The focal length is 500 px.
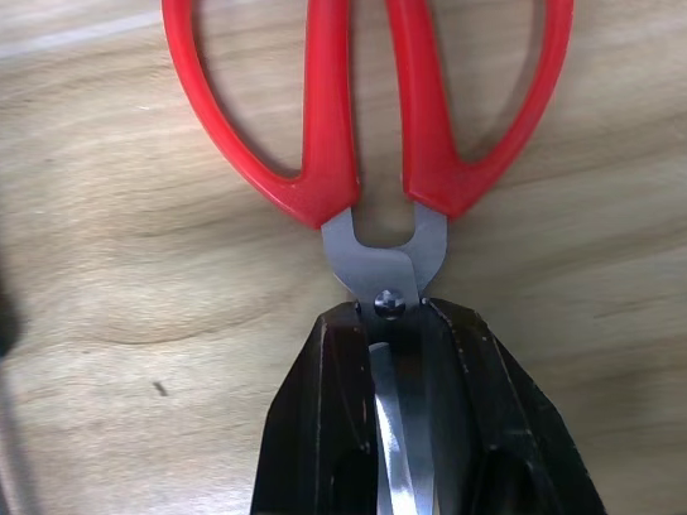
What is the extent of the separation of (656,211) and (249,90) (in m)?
0.093

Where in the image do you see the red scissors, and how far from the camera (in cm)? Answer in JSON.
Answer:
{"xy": [331, 109], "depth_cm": 10.4}

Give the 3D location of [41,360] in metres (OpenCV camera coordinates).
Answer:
(-0.069, 0.024, 0.112)

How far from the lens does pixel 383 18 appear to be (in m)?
0.109

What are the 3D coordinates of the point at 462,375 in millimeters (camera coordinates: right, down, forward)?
(18, 18, 73)

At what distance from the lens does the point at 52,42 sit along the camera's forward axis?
0.380 feet

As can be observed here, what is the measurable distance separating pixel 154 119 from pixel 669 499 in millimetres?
142

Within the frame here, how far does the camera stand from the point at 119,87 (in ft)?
0.375

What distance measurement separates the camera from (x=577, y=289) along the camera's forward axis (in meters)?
0.106

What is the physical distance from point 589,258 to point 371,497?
0.232ft

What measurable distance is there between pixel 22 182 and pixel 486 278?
10.8 centimetres

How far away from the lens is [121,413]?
4.36 inches

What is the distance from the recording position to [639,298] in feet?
0.346

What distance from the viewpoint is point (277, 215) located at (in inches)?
4.34

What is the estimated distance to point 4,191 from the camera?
115mm
